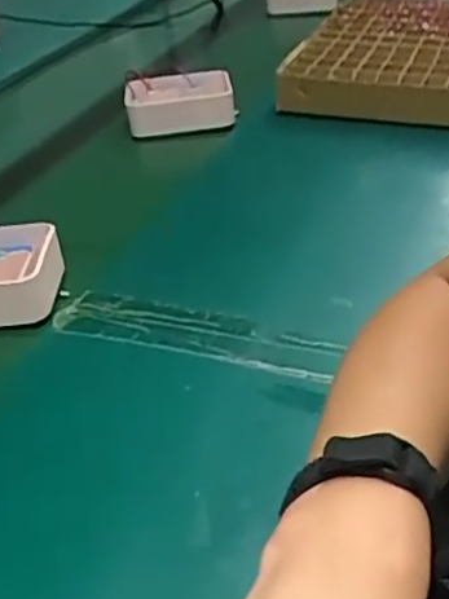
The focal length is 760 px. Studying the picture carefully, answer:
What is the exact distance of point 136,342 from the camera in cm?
54.8

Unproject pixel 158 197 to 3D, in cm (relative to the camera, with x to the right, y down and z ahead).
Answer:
(-8.3, -12.8, 97.6)

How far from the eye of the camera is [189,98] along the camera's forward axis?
91.1 centimetres

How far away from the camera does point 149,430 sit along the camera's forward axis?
47.4cm

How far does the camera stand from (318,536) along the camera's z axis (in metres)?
0.263

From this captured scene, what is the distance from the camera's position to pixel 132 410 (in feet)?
1.608

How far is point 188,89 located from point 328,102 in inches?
6.54

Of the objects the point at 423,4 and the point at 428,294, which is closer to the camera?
the point at 428,294

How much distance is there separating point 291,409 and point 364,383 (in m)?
0.131

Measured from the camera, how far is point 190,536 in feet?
1.365

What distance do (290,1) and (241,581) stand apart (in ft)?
3.911

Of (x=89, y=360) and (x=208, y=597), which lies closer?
(x=208, y=597)

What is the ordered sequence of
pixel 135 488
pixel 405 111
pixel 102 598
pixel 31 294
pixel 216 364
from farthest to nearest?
pixel 405 111 > pixel 31 294 > pixel 216 364 > pixel 135 488 > pixel 102 598

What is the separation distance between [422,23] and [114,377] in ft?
2.469

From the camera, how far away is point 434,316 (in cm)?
39.2

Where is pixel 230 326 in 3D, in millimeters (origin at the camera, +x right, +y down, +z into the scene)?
(5, 20, 563)

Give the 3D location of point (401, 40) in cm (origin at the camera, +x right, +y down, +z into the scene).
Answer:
(23.0, -33.3, 100.1)

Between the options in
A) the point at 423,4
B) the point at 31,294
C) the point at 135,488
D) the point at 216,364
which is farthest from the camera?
the point at 423,4

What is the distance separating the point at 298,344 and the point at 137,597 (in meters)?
0.219

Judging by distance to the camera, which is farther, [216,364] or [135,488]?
[216,364]

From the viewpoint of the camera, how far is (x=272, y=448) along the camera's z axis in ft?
1.498

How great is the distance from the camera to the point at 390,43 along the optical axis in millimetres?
995

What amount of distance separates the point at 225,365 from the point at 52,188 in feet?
1.639
